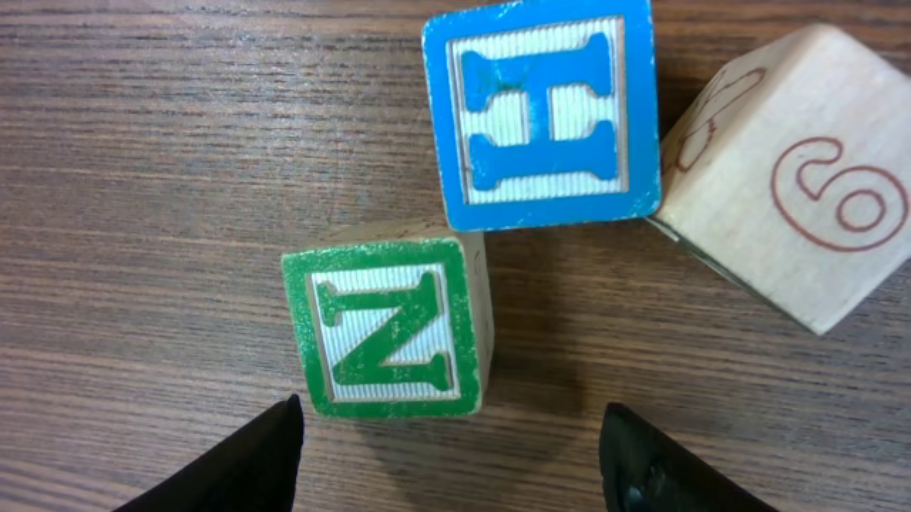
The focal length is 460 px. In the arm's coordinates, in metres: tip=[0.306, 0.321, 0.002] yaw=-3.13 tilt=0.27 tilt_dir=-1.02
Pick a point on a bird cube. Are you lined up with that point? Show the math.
Bird cube: at (543, 64)
Spot straight below the gripper: (458, 394)
Error right in the picture: about 0.016 m
Error up in the picture: about 0.066 m
Picture right, in the arm's axes = (cos(yaw), sin(yaw)) = (cos(-3.13), sin(-3.13)) = (-1.000, -0.012)
Picture up, in the arm's axes = (-sin(yaw), cos(yaw)) = (0.012, -1.000)
Move = error right * picture right + error up * picture up = 0.016 * (-1.000, -0.012) + 0.066 * (0.012, -1.000) = (-0.015, -0.066) m
Target = tip + move = (0.306, 0.321) + (-0.015, -0.066) = (0.291, 0.255) m
Length of the move = sqrt((-0.015)^2 + (-0.066)^2) = 0.068 m
Lined up (within 0.02 m)? 0.068 >= 0.02, so no
